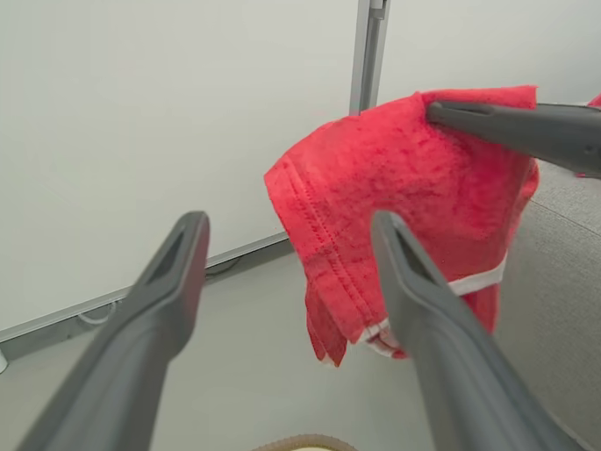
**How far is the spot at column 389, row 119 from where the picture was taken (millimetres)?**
194 mm

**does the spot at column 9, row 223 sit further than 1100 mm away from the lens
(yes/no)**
no

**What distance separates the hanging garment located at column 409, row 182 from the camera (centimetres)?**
18.5 cm

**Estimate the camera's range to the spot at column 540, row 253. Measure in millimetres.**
463 mm

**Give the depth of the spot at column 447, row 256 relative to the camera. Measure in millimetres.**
198 mm

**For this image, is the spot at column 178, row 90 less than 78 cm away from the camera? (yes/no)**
yes

